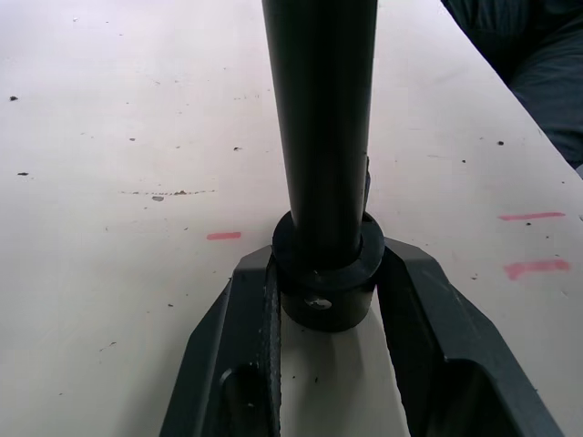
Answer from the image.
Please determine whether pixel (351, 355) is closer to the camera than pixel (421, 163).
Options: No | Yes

Yes

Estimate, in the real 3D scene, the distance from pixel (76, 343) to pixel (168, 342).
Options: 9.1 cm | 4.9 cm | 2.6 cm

2.6 cm

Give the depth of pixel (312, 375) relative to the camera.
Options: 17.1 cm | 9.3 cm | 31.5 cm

9.3 cm

